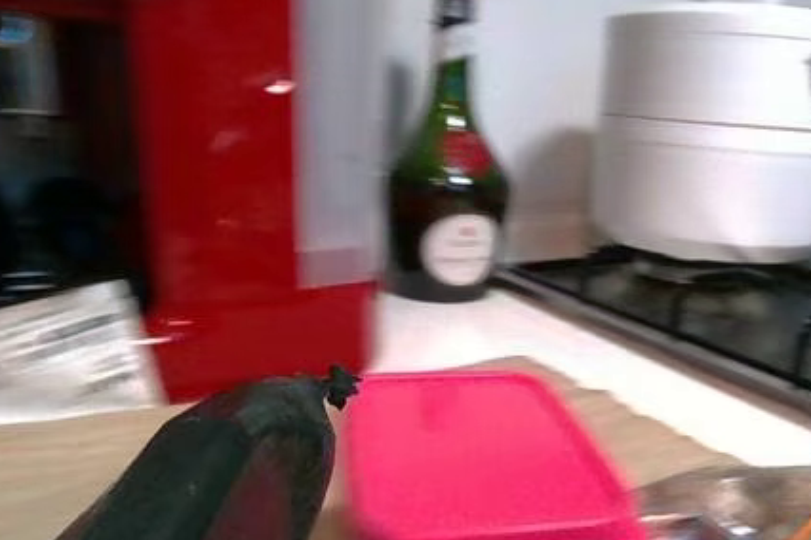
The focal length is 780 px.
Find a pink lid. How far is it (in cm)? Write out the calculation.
Location: (473, 466)
Edges: (347, 478), (601, 455)
Size in the image = √((601 - 347)² + (478 - 455)²) = 255 px
Actual size ≈ 6.0 cm
Depth = focal length · actual size / size in the image = 780 · 6.0 / 255 = 18.4 cm
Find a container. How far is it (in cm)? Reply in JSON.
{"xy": [490, 514], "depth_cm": 16.1}
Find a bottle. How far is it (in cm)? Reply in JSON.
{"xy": [448, 191], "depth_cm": 53.2}
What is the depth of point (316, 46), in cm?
34.6
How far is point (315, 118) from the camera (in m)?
0.35
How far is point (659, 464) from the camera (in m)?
0.33
